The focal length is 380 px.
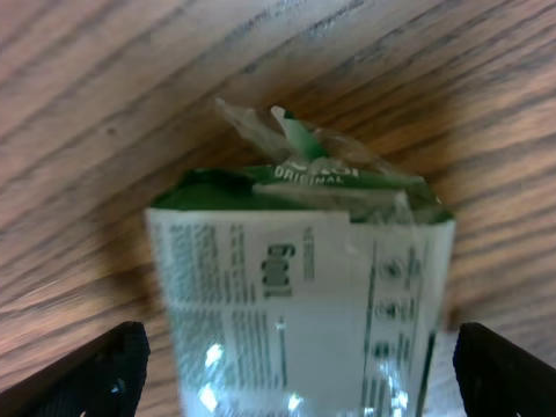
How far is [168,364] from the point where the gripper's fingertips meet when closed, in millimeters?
42

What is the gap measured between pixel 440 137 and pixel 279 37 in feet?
0.140

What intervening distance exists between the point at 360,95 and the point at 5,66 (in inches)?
3.22

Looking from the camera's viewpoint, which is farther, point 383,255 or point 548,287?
point 548,287

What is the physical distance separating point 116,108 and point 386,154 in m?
0.064

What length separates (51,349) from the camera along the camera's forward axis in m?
0.114

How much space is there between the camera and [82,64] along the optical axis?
87 mm

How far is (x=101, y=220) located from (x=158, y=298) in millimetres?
26

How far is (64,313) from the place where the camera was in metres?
0.109

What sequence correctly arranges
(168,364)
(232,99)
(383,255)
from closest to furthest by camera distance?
1. (383,255)
2. (232,99)
3. (168,364)

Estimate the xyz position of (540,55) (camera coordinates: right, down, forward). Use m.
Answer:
(0.057, -0.033, 0.078)

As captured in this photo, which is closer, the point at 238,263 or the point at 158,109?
the point at 238,263

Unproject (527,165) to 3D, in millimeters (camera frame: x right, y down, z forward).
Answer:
(59, -10, 85)

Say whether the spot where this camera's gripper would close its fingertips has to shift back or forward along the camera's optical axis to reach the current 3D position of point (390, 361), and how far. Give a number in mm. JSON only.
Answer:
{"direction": "back", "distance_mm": 24}

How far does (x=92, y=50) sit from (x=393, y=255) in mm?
78

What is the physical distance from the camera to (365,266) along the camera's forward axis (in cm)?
6.4

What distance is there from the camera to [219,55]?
8.4 centimetres

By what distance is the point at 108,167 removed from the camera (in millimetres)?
94

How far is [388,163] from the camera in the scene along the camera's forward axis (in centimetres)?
8.8

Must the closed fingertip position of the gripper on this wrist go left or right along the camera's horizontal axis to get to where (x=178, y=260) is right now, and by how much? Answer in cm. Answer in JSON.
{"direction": "left", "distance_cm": 2.2}

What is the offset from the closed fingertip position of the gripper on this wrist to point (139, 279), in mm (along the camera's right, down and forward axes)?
(-42, -15, 9)

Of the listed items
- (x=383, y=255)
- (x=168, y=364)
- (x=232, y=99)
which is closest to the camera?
(x=383, y=255)

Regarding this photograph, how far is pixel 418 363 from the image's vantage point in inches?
2.77

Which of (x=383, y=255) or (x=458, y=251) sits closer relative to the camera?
(x=383, y=255)

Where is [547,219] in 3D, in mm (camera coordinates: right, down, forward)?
(66, 3, 89)

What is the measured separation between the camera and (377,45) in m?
0.080
